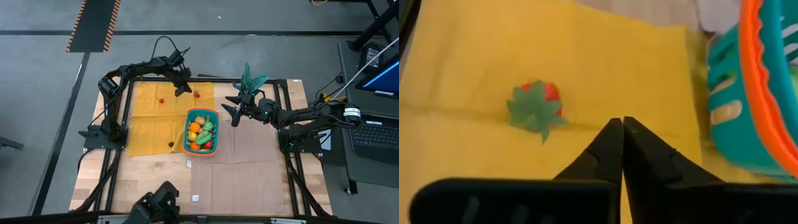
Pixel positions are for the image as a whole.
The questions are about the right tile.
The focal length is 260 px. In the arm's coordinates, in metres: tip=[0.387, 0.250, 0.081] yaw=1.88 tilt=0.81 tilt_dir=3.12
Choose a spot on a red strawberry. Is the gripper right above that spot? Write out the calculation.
Red strawberry: pixel (536, 106)
Where the gripper would land: (571, 155)
Offset right in the image ≈ -0.031 m
Offset up in the image ≈ 0.029 m
Image right, in the arm's axes = (cos(yaw), sin(yaw)) = (cos(1.88), sin(1.88)) = (-0.304, 0.953)
Image up, in the arm's axes = (-sin(yaw), cos(yaw)) = (-0.953, -0.304)
Move = offset right × image right + offset up × image up = -0.031 × (-0.304, 0.953) + 0.029 × (-0.953, -0.304) = (-0.018, -0.038) m
New position = tip + move = (0.387, 0.250) + (-0.018, -0.038) = (0.369, 0.212) m
Distance to move = √((-0.018)² + (-0.038)²) = 0.042 m
Lined up (within 0.02 m)? 0.042 ≥ 0.02, so no
